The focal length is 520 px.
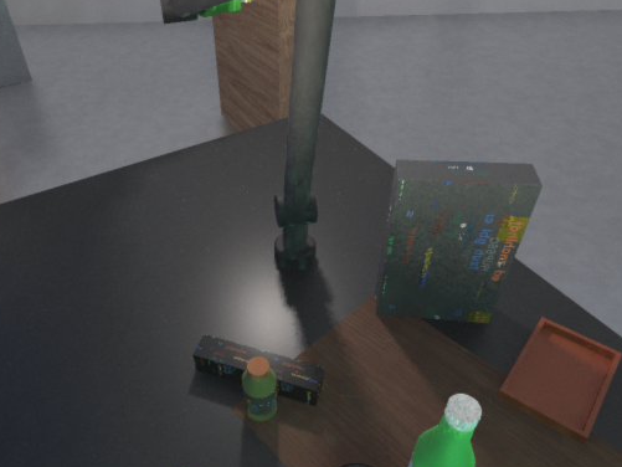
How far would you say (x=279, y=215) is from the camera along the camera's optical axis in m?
0.893

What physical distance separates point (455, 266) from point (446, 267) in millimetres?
12

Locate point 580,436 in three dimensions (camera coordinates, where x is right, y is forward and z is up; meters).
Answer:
(0.351, 0.735, -0.268)

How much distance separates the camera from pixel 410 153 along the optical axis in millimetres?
2486

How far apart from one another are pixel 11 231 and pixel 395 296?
793mm

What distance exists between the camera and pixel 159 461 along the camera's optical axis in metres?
0.682

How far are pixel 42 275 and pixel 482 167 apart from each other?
2.578ft

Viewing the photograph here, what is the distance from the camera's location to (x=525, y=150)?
2.513 metres

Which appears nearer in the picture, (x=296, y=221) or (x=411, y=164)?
(x=411, y=164)

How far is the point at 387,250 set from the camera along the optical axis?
79.9 centimetres

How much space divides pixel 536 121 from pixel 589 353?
2.118 metres

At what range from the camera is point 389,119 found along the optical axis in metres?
2.724

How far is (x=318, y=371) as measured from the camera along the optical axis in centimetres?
75.7

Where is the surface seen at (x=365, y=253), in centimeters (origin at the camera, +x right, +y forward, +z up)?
(10.1, 100.9, -3.9)

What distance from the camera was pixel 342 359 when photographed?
0.823 m

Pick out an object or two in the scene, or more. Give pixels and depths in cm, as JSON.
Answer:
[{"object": "box", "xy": [236, 357], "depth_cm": 76.9}, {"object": "bottle", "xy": [260, 389], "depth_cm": 68.9}]
